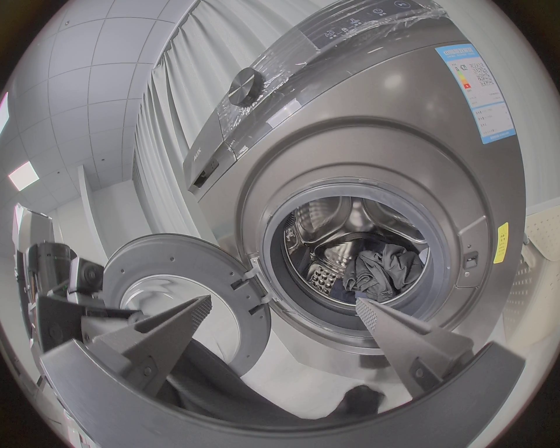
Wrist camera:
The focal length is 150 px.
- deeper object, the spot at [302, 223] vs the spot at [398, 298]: the spot at [302, 223]
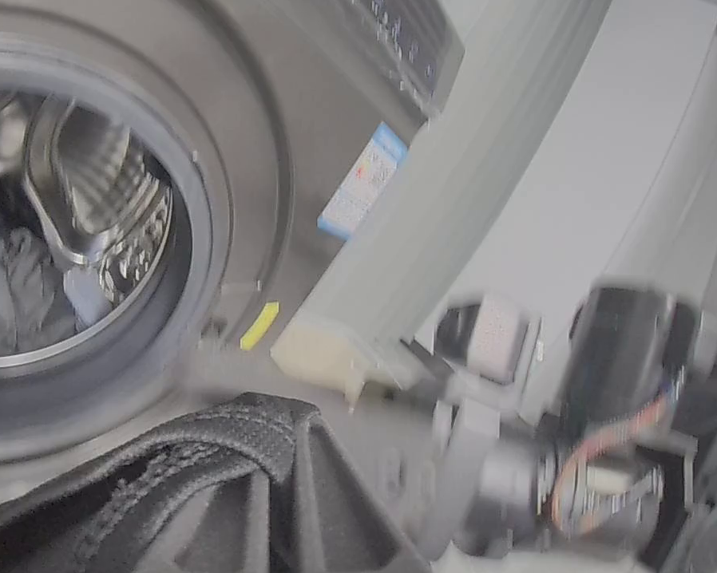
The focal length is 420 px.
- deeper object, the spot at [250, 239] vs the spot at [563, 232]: the spot at [563, 232]
